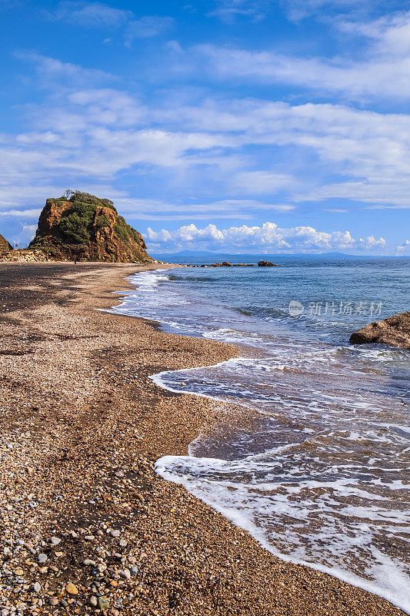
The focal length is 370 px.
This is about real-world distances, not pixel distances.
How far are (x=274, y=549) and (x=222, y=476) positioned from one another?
55.5 inches

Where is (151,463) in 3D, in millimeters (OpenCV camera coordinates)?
(-734, 2155, 5105)

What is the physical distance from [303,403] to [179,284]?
3761cm

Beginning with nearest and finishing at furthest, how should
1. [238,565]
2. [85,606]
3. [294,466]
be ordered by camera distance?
[85,606] < [238,565] < [294,466]

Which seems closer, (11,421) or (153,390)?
(11,421)

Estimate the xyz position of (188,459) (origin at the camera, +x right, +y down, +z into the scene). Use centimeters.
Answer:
(-25, 222, 541)

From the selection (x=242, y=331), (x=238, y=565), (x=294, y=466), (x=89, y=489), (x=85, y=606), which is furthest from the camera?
(x=242, y=331)

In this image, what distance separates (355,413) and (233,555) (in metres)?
4.90

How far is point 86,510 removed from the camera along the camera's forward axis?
3949 millimetres

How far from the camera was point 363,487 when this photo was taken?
5.00 m

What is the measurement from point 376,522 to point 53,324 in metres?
11.9

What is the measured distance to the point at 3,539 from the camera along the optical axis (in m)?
3.37

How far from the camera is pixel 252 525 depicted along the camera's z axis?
410 cm

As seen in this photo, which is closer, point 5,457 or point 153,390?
point 5,457

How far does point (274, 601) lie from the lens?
3076mm

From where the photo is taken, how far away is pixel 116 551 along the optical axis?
342 cm

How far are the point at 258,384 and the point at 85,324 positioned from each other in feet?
25.5

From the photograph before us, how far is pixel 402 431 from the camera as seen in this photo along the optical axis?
267 inches

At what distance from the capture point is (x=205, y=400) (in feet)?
25.3

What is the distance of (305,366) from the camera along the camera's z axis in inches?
436

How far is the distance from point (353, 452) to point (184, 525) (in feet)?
10.9

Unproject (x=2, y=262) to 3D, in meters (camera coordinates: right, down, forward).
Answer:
(-30.24, -6.73, 55.16)
